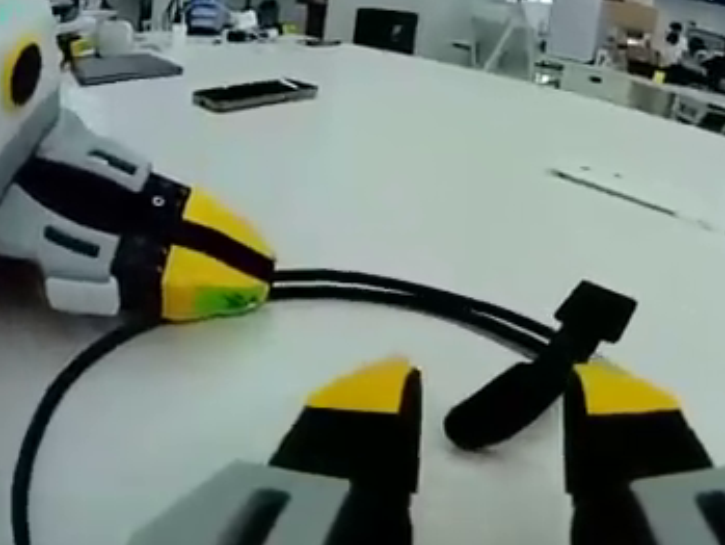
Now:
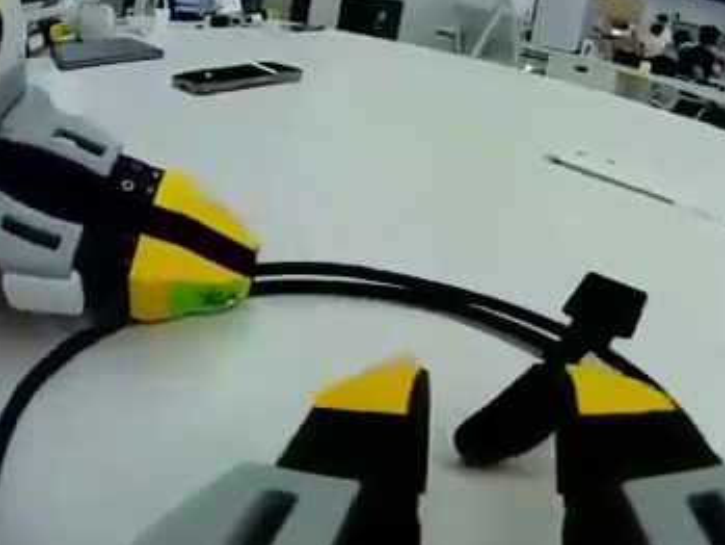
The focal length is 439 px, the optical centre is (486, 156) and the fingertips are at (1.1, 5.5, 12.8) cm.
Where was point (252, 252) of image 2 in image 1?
[270, 261]
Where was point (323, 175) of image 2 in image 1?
[337, 190]
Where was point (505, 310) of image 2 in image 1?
[501, 315]
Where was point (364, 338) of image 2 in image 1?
[371, 340]
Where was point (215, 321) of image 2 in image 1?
[235, 322]
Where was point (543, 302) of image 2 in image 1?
[538, 309]
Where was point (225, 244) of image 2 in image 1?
[246, 253]
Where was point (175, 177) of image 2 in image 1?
[201, 194]
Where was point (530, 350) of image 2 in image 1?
[523, 352]
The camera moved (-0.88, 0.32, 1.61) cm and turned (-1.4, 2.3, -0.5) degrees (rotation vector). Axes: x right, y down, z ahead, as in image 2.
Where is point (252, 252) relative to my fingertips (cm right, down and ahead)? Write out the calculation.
In image 1: (270, 261)
Lens distortion: too large to triangulate
Depth ≈ 15.4 cm
Right of the camera ≈ -9.3 cm
Down from the camera ≈ 3.8 cm
From the fingertips = (right, down, depth) - fingertips = (-9.3, 3.8, 15.4) - (1.1, 5.5, 12.8) = (-10.4, -1.7, 2.6) cm
Between the fingers? no
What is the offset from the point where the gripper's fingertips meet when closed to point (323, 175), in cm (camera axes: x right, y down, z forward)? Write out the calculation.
In image 1: (337, 190)
Lens distortion: small
Corrected for the turn = (337, 190) rotated by (1.4, -2.3, 0.5) degrees = (317, 178)
Disparity in x = 317 - 323 = -6 px, too small to triangulate
Depth ≈ 27.9 cm
Right of the camera ≈ -10.9 cm
Down from the camera ≈ 1.3 cm
From the fingertips = (right, down, depth) - fingertips = (-10.9, 1.3, 27.9) - (1.1, 5.5, 12.8) = (-12.0, -4.2, 15.1) cm
Between the fingers? no
